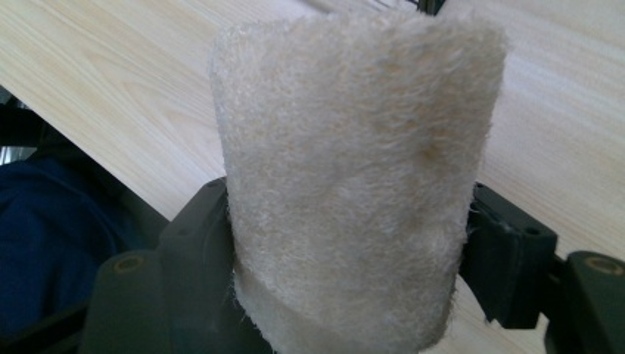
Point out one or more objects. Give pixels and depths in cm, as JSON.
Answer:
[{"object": "fuzzy cream roll", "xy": [354, 177], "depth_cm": 5.8}]

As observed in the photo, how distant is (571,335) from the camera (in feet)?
0.203

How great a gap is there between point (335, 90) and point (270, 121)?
0.013 m

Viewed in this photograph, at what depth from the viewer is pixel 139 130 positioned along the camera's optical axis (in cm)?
24.0

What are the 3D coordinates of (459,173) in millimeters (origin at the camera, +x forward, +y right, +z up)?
(62, 29, 1)

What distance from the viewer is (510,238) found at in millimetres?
68

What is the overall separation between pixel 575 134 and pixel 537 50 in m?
0.045

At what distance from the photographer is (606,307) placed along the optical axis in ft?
0.175

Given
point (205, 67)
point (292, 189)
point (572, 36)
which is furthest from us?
point (205, 67)

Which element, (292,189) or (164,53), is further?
(164,53)

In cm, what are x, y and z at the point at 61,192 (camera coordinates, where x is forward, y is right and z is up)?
(33.3, -26.3, -1.5)

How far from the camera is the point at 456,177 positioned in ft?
0.203

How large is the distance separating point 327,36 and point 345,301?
0.053 m

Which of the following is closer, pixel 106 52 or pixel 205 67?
pixel 205 67

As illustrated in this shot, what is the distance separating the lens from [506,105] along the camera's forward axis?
162 millimetres

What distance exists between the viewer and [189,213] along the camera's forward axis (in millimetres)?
77

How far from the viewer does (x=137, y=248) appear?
322mm

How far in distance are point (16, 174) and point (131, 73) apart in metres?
0.242
